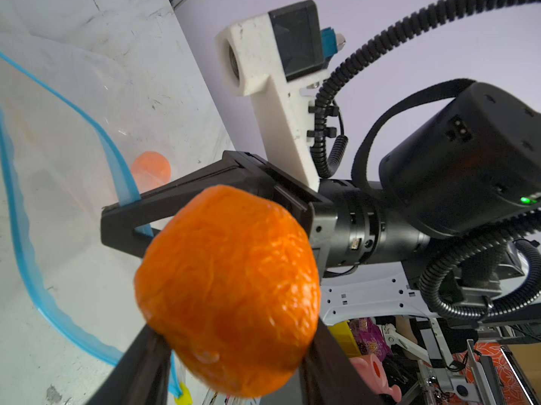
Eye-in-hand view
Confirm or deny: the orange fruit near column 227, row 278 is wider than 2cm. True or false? true
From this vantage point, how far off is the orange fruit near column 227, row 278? roughly 6.3cm
